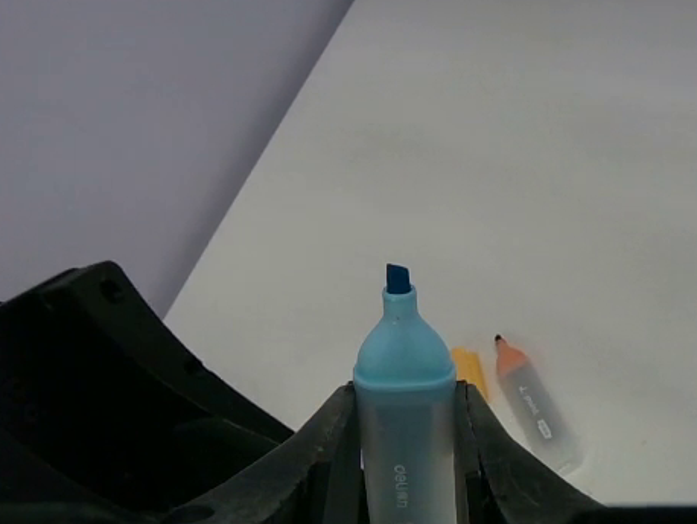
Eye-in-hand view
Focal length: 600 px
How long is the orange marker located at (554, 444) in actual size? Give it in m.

0.093

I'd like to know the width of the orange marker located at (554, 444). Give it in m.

0.024

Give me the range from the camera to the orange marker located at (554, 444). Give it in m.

0.363

